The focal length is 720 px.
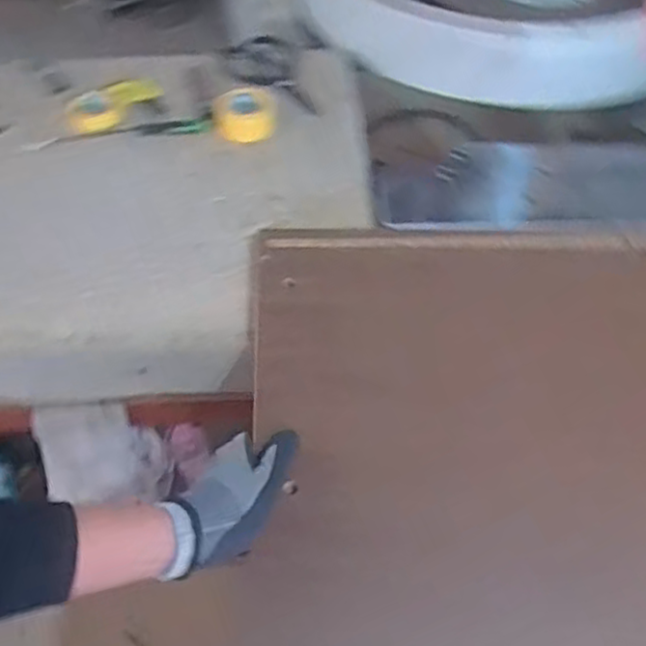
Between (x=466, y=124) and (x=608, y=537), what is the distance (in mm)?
697

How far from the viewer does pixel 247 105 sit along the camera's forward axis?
2.990 feet

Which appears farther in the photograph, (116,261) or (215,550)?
(116,261)

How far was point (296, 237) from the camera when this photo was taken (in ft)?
2.572

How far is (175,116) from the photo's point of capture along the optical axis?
91.7 cm

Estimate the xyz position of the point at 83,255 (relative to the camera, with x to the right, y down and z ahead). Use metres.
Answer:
(-0.260, -0.073, 0.779)

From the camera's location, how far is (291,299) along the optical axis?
0.736 meters

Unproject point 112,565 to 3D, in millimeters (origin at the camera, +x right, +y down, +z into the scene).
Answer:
(-154, 177, 527)

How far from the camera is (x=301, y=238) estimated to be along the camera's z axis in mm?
782

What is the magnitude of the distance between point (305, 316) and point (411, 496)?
21.6 centimetres

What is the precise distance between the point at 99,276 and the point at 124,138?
0.794ft

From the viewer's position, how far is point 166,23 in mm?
2491

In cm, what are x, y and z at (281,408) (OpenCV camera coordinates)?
(-3.7, 7.7, 64.9)

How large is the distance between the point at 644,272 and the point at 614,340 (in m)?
0.088

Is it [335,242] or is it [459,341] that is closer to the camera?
[459,341]

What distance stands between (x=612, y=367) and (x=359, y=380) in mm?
254

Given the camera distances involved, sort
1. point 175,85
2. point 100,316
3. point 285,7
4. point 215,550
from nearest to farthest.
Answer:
1. point 215,550
2. point 100,316
3. point 175,85
4. point 285,7

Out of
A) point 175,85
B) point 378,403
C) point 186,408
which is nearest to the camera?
point 378,403

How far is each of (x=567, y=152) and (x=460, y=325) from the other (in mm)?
303

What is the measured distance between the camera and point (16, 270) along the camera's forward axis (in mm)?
754

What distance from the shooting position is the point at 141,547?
0.532 meters

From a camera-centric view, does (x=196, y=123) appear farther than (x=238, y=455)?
Yes

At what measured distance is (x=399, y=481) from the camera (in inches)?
24.17
